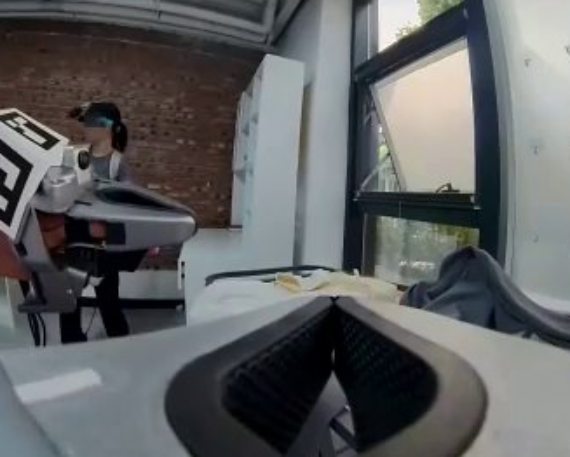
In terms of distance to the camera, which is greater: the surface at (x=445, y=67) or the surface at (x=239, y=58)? The surface at (x=239, y=58).
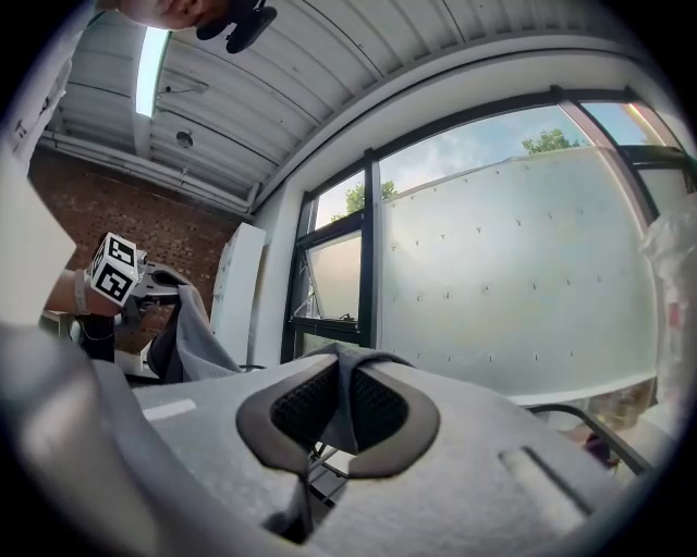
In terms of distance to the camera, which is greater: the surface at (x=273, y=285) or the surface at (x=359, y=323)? The surface at (x=273, y=285).
